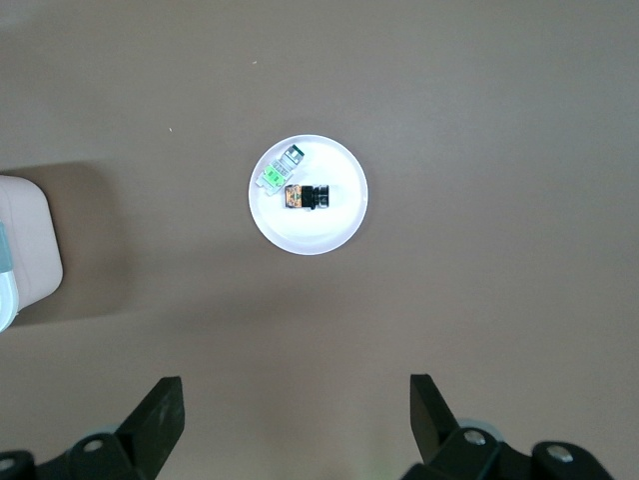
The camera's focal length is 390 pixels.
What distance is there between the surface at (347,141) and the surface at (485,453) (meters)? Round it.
roughly 0.55 m
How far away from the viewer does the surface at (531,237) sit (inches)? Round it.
roughly 24 in
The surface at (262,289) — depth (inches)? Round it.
roughly 25 in
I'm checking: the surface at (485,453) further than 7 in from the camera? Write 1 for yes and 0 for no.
0
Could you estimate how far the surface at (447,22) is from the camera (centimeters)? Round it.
roughly 57 cm
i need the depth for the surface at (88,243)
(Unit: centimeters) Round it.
roughly 63 cm
